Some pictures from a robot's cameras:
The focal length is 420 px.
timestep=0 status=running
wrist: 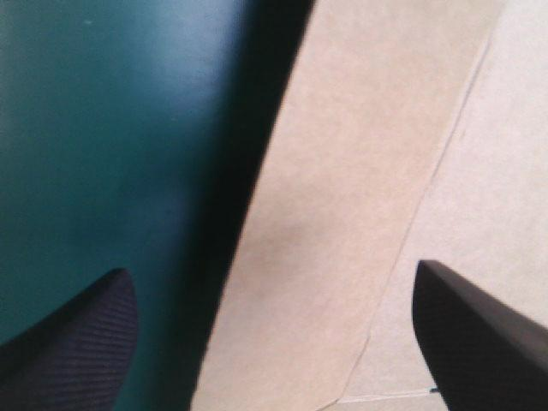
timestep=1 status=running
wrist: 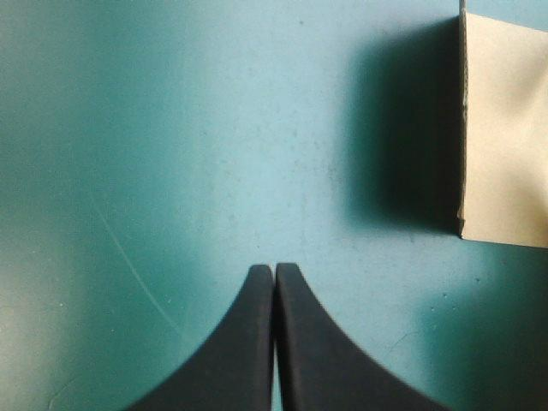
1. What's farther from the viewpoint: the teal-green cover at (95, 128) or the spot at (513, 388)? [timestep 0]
The farther one is the teal-green cover at (95, 128).
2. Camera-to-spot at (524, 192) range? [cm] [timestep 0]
Around 21.0 cm.
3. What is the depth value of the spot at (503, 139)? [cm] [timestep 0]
About 19.4 cm.
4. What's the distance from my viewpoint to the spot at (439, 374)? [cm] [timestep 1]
About 29.2 cm.
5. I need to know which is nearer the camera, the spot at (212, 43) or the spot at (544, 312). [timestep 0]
The closer one is the spot at (212, 43).
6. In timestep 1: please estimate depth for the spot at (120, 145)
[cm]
Close to 26.8 cm.
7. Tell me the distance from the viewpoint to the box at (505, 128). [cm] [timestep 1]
Somewhere near 33.9 cm.
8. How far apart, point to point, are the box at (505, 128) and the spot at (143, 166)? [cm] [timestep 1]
It's about 27.8 cm.
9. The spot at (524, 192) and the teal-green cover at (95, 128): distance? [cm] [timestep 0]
Close to 19.6 cm.
